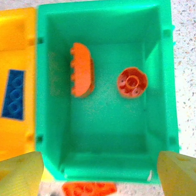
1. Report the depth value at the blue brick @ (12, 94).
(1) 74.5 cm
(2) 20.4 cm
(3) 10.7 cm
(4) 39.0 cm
2
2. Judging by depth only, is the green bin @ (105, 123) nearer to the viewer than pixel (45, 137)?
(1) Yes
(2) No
2
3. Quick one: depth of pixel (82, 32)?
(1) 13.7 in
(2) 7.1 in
2
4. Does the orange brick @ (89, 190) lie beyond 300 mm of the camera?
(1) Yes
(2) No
2
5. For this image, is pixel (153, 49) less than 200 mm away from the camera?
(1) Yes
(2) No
1
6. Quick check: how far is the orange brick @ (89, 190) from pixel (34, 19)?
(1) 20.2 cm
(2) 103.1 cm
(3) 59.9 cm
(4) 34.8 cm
1
